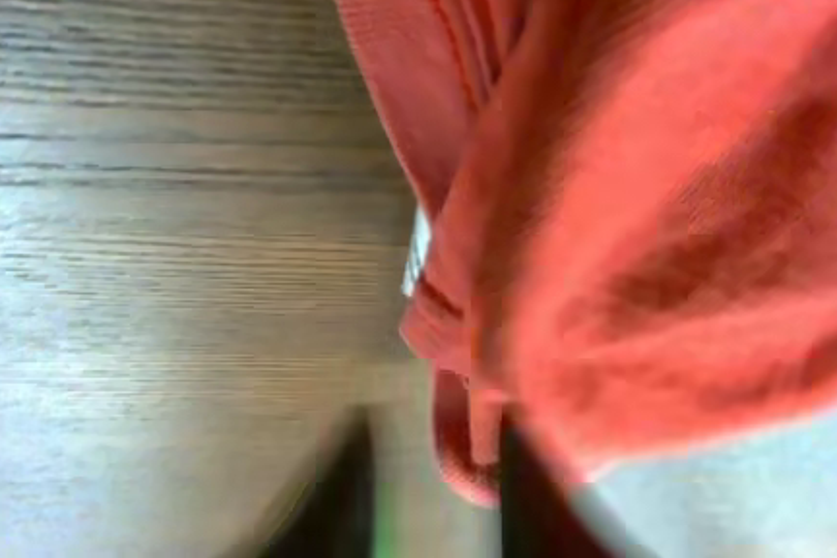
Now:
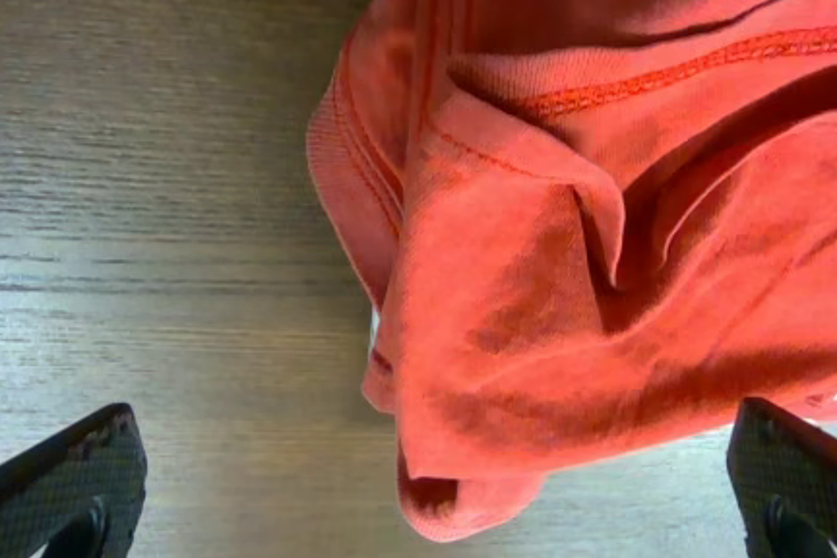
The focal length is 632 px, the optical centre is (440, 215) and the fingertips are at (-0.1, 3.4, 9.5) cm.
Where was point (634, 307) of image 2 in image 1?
out of view
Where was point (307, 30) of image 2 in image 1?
out of view
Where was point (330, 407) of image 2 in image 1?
[342, 340]
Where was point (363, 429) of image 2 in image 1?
[384, 363]
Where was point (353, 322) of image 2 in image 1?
[385, 230]
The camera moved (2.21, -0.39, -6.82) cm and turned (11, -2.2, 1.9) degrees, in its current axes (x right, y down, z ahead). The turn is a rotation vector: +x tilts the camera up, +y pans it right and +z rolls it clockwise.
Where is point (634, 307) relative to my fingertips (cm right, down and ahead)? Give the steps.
Same point in image 1: out of view, so can't triangulate
Depth ≈ 15.5 cm
Right of the camera = (x - centre x) × depth / focal length = (634 - 440) × 15.5 / 632 = 4.8 cm
Down from the camera = (y - centre y) × depth / focal length = (307 - 215) × 15.5 / 632 = 2.3 cm
Offset = (right, down, depth) - fingertips = (4.8, 2.3, 15.5) - (-0.1, 3.4, 9.5) = (4.9, -1.1, 6.0) cm
Between the fingers? no
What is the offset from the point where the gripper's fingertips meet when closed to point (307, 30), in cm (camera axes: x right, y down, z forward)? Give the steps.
Same point in image 1: out of view, so can't triangulate
Depth ≈ 16.0 cm
Right of the camera = (x - centre x) × depth / focal length = (307 - 440) × 16.0 / 632 = -3.4 cm
Down from the camera = (y - centre y) × depth / focal length = (30 - 215) × 16.0 / 632 = -4.7 cm
Offset = (right, down, depth) - fingertips = (-3.4, -4.7, 16.0) - (-0.1, 3.4, 9.5) = (-3.3, -8.1, 6.5) cm
Between the fingers? no
